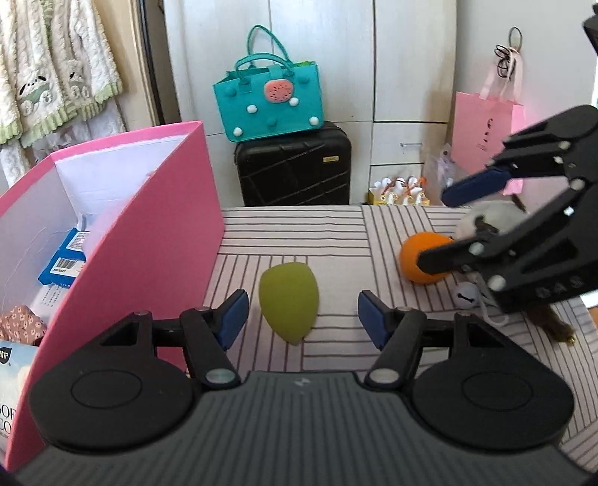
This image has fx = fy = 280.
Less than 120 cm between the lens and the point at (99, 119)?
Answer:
Yep.
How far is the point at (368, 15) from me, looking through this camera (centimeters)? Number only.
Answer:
68.6
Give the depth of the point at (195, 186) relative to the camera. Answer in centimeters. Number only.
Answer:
18.5
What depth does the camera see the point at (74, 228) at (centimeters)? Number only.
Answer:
24.1
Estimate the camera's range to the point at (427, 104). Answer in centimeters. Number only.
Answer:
89.7
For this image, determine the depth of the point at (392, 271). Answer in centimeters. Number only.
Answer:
21.3
